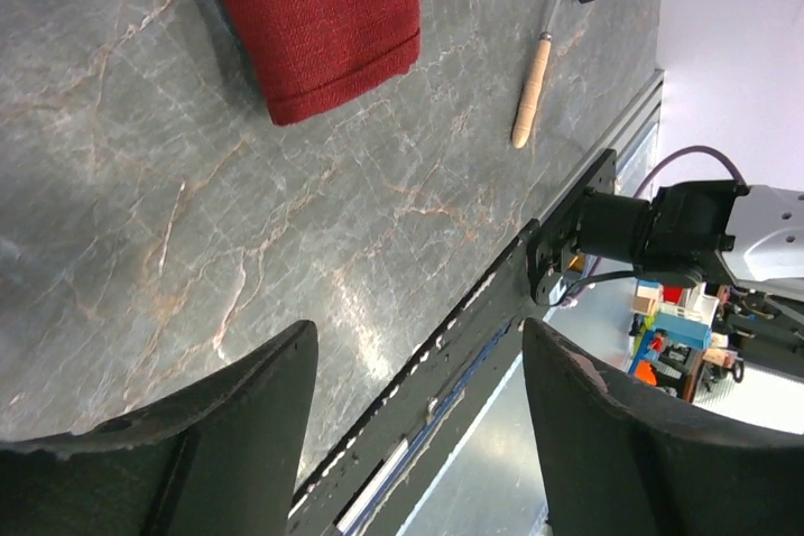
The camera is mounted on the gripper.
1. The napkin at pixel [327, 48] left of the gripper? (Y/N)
Y
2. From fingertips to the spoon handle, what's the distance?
10.0 inches
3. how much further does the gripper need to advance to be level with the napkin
3.4 inches
